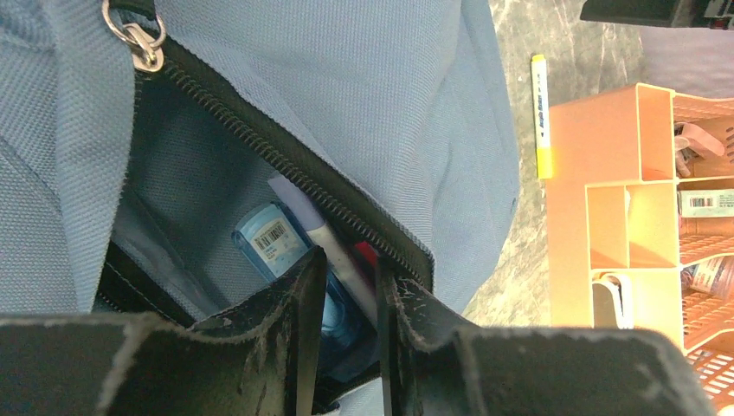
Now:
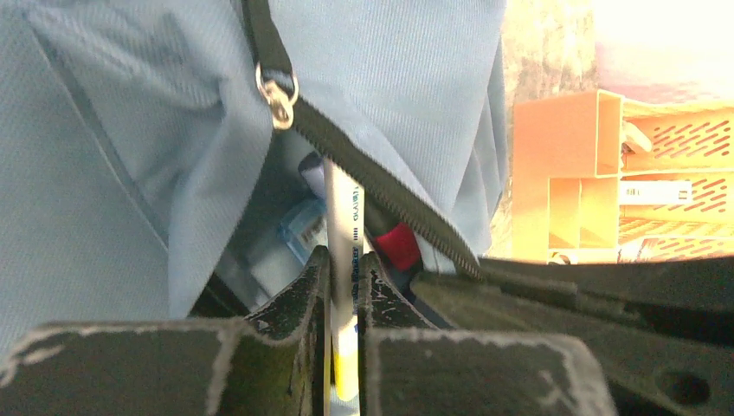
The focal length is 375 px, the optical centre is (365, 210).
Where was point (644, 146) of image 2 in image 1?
[714, 149]
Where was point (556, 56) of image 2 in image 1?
[592, 56]
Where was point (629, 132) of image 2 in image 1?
[692, 134]
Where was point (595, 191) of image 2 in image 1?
[647, 200]
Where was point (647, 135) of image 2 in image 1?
[717, 137]
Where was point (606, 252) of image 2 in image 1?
[665, 272]
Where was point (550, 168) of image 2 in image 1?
[586, 176]
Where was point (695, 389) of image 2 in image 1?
moved
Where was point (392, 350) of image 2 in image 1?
on the gripper
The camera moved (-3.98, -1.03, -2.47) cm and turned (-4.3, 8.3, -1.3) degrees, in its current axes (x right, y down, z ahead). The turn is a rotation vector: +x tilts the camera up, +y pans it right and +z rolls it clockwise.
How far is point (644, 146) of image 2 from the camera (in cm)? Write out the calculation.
In image 1: (714, 149)
Lens distortion: small
With the camera's turn undone = (714, 149) rotated by (4.3, -8.3, 1.3) degrees = (629, 135)
Shift in x = 629 - 644 = -15 px
Pixels from centre = 629 - 365 = 264 px
Depth = (focal length * move right - pixels from centre * move ahead) / shift = (375 * (-3.98) - 264 * (-2.47)) / (-15) = (-1492.5 - (-652.08)) / (-15) = -840.42 / (-15) = 56.0 cm
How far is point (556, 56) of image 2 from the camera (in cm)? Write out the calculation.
In image 1: (592, 56)
Lens distortion: small
With the camera's turn undone = (592, 56) rotated by (4.3, -8.3, 1.3) degrees = (533, 39)
Shift in x = 533 - 556 = -23 px
Pixels from centre = 533 - 365 = 168 px
Depth = (focal length * move right - pixels from centre * move ahead) / shift = (375 * (-3.98) - 168 * (-2.47)) / (-23) = (-1492.5 - (-414.96)) / (-23) = -1077.54 / (-23) = 46.8 cm
